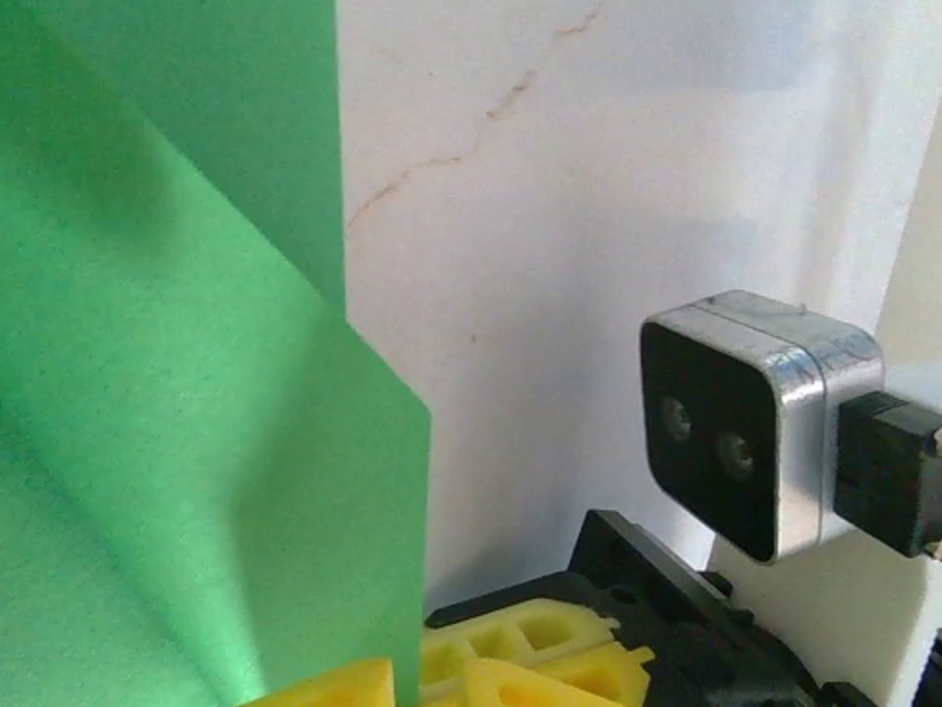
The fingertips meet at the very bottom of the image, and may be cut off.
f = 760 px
Counting only the direction the gripper points, the green sheet near <112, 472> is ahead of the jaw tips by 0.012 m.
The lateral correction needed for the green sheet near <112, 472> is to the left.
To bring the jaws onto the green sheet near <112, 472> vertically in the wrist view, the gripper should travel 0.025 m up.
